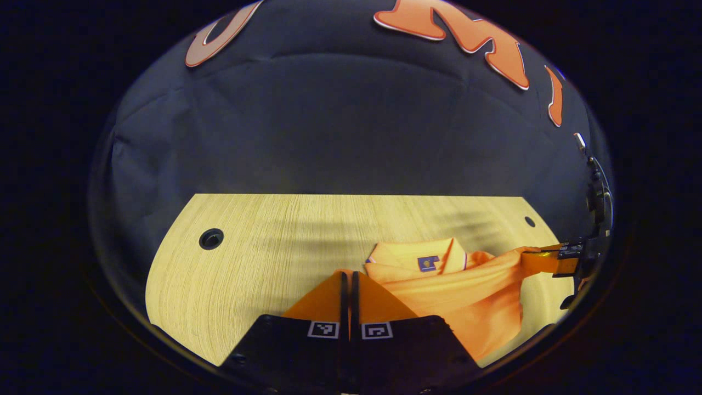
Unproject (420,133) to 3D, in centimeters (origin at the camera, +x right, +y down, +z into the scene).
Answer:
(11.8, -13.2, 26.3)

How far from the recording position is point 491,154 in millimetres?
298

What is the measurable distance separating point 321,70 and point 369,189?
0.27 m

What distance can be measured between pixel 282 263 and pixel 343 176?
0.21 metres

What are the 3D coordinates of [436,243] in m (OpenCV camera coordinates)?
(0.142, 0.081, 0.264)

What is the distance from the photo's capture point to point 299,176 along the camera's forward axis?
32.5 centimetres

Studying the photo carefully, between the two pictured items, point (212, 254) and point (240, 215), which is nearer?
point (212, 254)

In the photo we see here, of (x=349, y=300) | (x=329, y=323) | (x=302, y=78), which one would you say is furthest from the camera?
(x=302, y=78)

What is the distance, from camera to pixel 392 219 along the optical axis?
323 millimetres

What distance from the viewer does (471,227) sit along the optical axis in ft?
1.02

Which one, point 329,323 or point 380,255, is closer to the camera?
point 329,323

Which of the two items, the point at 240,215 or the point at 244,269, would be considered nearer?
the point at 244,269

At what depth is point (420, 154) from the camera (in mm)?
299

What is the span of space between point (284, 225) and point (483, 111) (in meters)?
0.45

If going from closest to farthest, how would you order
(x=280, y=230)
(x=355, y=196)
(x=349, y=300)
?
(x=349, y=300) < (x=280, y=230) < (x=355, y=196)

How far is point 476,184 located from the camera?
372 mm

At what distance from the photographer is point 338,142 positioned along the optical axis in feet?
0.89

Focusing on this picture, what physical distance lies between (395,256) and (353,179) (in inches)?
7.16

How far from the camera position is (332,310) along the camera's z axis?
8.4 cm

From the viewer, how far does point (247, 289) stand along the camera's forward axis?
0.18 metres

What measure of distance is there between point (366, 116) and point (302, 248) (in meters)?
0.25

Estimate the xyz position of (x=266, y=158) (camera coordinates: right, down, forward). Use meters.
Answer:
(-0.157, -0.088, 0.288)

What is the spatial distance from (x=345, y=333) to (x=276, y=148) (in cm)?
30.2
